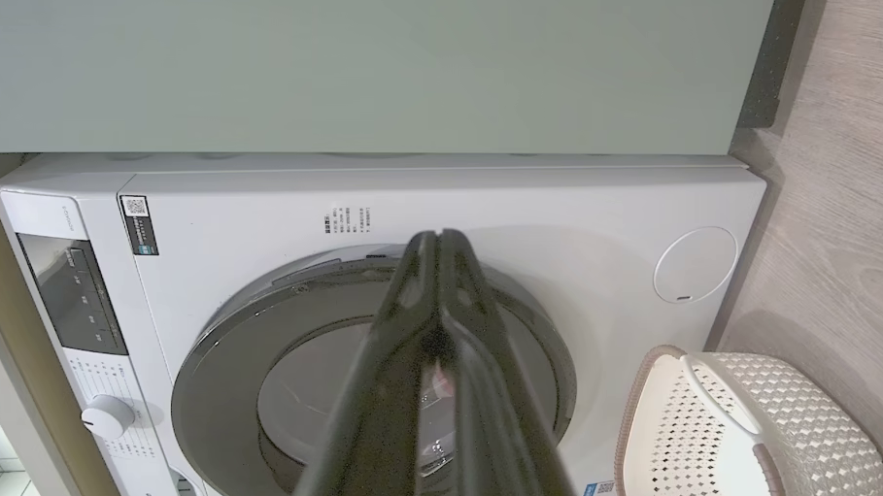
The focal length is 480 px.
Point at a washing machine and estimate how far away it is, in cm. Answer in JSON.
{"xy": [209, 259], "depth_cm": 50.9}
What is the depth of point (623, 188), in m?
0.540
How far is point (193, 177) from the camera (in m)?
0.481
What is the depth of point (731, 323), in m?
0.673
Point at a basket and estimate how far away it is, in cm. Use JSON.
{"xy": [731, 463], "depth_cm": 66.1}
